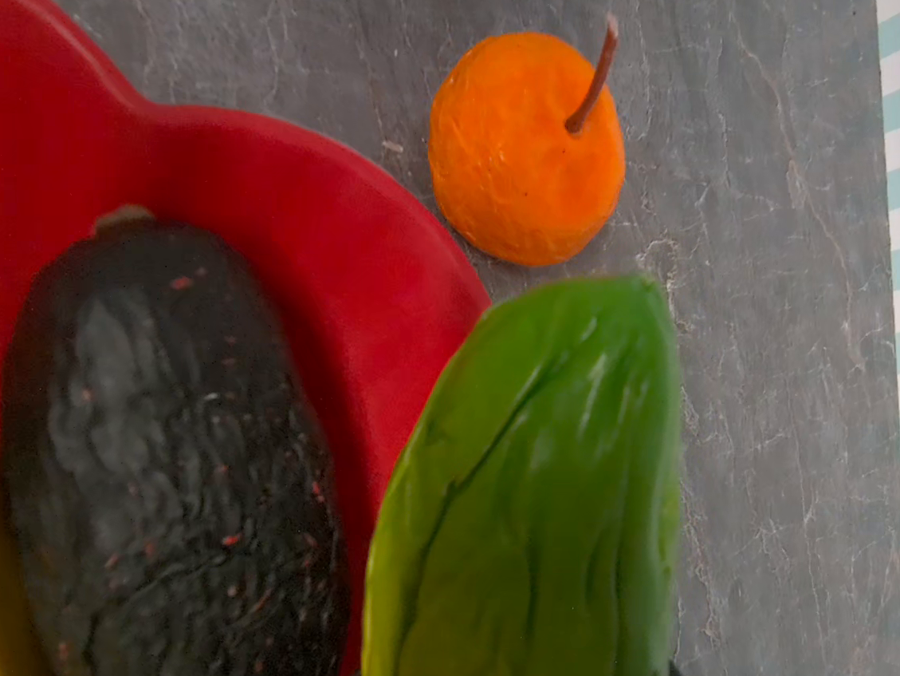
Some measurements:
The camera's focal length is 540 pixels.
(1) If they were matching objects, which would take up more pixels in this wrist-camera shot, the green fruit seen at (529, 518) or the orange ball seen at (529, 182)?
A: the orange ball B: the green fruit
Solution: B
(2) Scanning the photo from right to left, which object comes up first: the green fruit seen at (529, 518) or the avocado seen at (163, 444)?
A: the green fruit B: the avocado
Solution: A
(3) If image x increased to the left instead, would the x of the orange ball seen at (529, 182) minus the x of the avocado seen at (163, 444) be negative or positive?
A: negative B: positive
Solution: A
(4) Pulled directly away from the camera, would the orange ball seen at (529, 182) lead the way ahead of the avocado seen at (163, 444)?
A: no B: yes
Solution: B
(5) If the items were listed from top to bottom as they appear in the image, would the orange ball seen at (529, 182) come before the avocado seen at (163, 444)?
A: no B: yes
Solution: B
